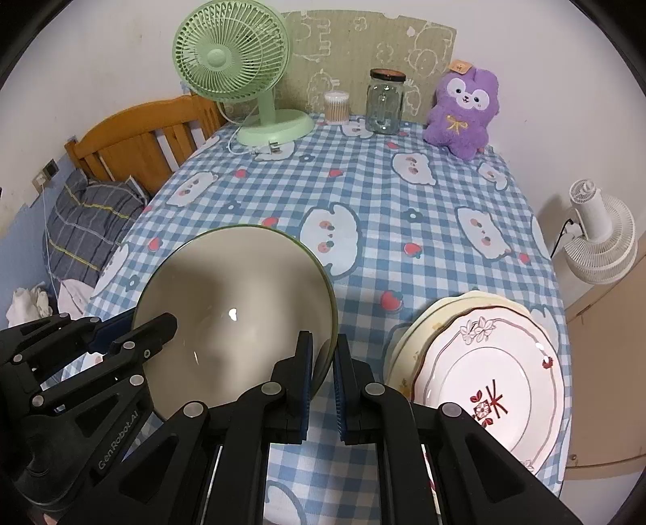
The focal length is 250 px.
Q: The point at (324, 199) is how far from the camera?
A: Seen from the camera, the point at (324, 199) lies at a depth of 340 mm.
Q: What's the distance to the point at (389, 220) from the camera position?
A: In camera coordinates, the point at (389, 220) has a depth of 316 mm.
Q: depth of the point at (319, 244)
A: In camera coordinates, the point at (319, 244) has a depth of 297 mm.
Q: How much is the distance from the point at (319, 244) to the point at (229, 275)?
A: The straight-line distance between the point at (319, 244) and the point at (229, 275) is 149 mm.
Q: How far back from the lens is the point at (229, 275)?
A: Seen from the camera, the point at (229, 275) lies at a depth of 168 mm.
Q: distance from camera to the point at (502, 147)?
A: The distance from the camera to the point at (502, 147) is 450 mm.
Q: Depth estimate for the point at (358, 193), please.
A: The point at (358, 193) appears at a camera distance of 347 mm.
Q: Compute the norm of the vector from the point at (324, 199) to the point at (131, 311).
A: The direct distance between the point at (324, 199) and the point at (131, 311) works out to 282 mm.
